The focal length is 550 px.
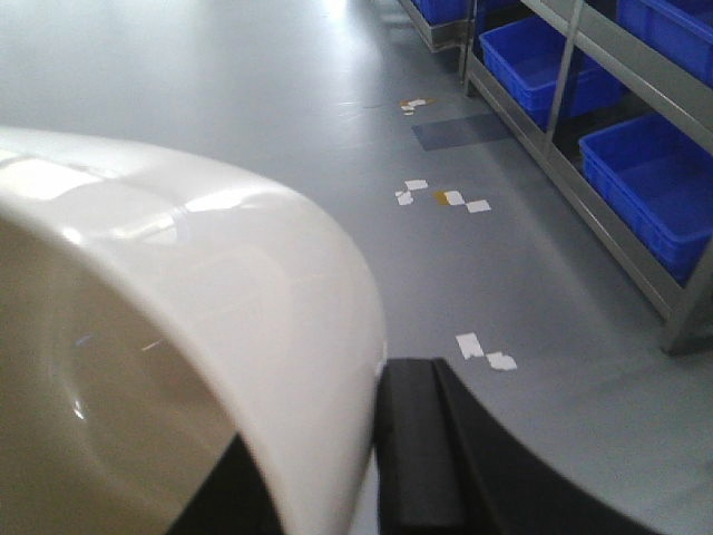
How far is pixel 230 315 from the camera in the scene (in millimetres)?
88

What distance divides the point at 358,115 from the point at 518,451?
6.879 feet

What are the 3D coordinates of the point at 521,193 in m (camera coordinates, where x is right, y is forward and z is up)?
(0.507, 1.722, 0.171)

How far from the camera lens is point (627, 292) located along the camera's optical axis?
4.635 feet

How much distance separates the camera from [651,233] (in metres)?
1.498

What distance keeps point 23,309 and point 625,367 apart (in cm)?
132.0

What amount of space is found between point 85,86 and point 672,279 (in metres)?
2.329

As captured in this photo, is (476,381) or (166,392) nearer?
(166,392)

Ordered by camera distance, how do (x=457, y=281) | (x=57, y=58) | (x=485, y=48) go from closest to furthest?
(x=457, y=281), (x=485, y=48), (x=57, y=58)

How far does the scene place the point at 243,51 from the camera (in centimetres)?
255.3

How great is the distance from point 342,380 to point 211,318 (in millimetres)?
28

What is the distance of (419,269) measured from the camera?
151.0 centimetres

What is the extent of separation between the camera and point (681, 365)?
1.252 metres

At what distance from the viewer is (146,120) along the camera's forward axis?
215.9 cm

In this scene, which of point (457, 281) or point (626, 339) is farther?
point (457, 281)

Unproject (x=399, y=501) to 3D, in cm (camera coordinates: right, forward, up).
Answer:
(0.5, 7.3, -3.3)

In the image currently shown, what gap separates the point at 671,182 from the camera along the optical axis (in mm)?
1647

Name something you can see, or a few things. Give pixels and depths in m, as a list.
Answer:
- white bin (191, 323): 0.080 m
